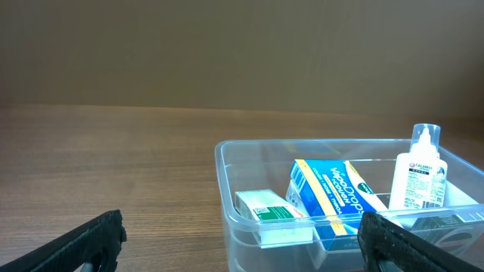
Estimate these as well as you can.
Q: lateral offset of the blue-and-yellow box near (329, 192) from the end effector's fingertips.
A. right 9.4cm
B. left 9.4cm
A
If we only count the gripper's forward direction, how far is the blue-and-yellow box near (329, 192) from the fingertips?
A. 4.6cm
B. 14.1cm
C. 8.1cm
B
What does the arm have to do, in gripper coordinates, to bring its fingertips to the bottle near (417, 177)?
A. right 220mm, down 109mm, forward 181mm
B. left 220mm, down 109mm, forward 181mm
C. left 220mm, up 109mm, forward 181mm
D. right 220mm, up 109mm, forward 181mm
A
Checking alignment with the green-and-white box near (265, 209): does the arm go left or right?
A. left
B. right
B
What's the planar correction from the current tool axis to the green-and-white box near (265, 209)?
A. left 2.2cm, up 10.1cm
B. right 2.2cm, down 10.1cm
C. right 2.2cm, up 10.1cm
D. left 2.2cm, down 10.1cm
B
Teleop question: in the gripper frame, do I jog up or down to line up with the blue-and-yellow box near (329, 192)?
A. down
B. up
A
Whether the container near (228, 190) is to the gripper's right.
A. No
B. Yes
A
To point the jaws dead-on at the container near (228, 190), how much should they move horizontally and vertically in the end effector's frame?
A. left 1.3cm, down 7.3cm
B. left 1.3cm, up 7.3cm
A
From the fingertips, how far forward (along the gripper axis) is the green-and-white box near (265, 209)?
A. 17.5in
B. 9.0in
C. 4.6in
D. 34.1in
C
